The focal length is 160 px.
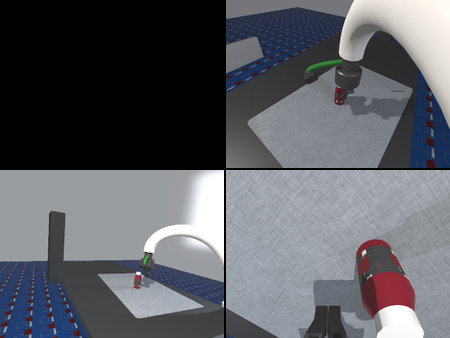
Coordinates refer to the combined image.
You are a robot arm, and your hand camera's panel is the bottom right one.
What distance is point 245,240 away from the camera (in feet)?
0.606

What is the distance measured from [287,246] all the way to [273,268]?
40 millimetres

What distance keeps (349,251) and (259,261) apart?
11.4 cm

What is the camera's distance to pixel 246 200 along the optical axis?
16.1cm

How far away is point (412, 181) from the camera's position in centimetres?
14.8

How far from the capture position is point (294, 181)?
15.1cm

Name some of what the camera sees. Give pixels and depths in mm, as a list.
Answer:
- bottle (386, 292): 115 mm

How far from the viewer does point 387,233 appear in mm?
175

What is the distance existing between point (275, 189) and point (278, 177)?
12 millimetres

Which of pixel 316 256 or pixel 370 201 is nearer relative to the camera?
pixel 370 201

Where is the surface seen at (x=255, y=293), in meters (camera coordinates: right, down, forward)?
(-0.119, 0.056, 0.229)

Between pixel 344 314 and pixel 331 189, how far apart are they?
0.183 meters

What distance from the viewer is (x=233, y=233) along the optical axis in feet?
0.593

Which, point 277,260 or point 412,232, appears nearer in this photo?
point 412,232

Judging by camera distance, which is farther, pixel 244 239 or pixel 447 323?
pixel 447 323

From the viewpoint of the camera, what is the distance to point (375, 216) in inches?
6.53

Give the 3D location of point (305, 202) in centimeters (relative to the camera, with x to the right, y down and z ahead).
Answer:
(-3.3, -5.2, 16.1)

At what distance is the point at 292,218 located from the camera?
16.9cm
